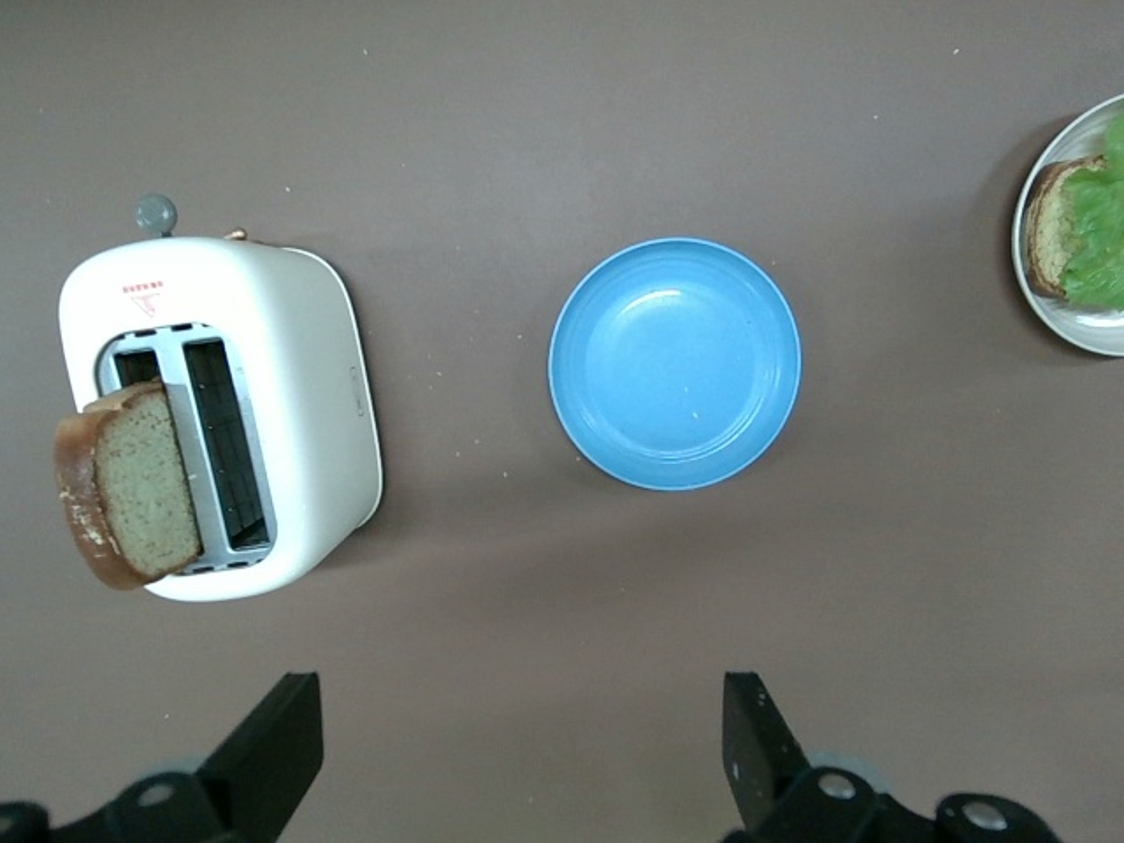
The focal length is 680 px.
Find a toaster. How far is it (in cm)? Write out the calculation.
Position in the image: (243, 325)
Edge pixels: (186, 238), (268, 590)
Apparent size = √((268 - 186)² + (590 - 238)²) = 361 px
Physical size ≈ 21.5 cm
Distance = focal length · physical size / apparent size = 680 · 21.5 / 361 = 40.5 cm
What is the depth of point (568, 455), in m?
0.57
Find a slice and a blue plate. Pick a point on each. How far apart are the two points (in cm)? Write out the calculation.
Slice: pixel (118, 464), depth ≈ 35.3 cm
Blue plate: pixel (677, 341), depth ≈ 54.9 cm
Gap in the image plane ≈ 33.5 cm
Depth gap = 54.9 - 35.3 = 19.6 cm
Total distance = √(gap in the image plane² + depth gap²) = √(33.5² + 19.6²) = 38.8 cm
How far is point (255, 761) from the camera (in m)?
0.12
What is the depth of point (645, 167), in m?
0.53
